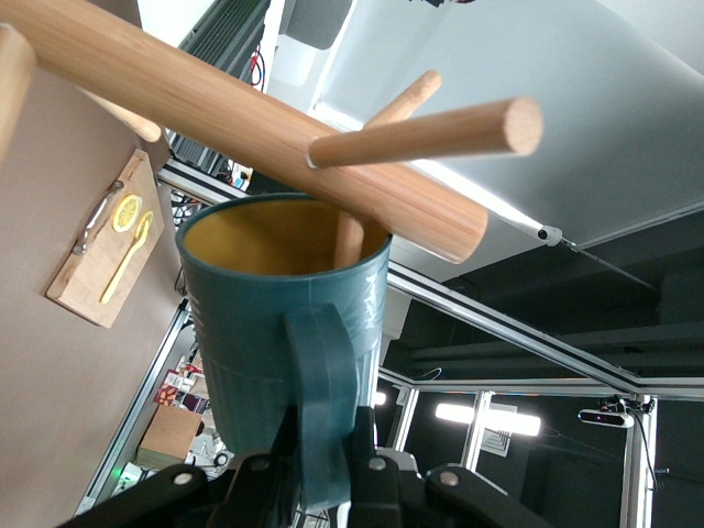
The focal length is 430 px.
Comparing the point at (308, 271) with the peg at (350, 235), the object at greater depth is the point at (308, 271).
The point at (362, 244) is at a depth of 7 inches.
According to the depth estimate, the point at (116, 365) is 45 inches from the camera.
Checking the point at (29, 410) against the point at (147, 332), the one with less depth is the point at (29, 410).
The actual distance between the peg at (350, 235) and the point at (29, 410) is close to 29 inches.
